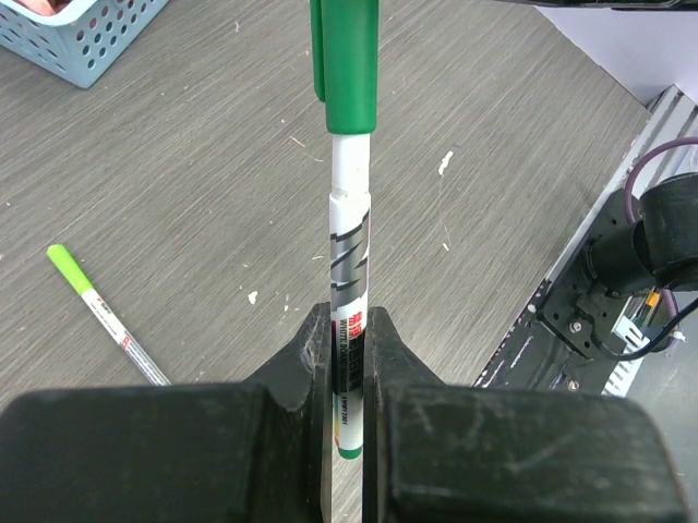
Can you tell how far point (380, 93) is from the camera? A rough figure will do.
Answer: 44 cm
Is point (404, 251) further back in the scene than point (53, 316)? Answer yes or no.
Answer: yes
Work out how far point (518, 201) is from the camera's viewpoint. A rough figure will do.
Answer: 44 cm
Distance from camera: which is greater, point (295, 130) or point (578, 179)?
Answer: point (578, 179)
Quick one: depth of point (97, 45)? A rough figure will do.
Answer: 34 cm
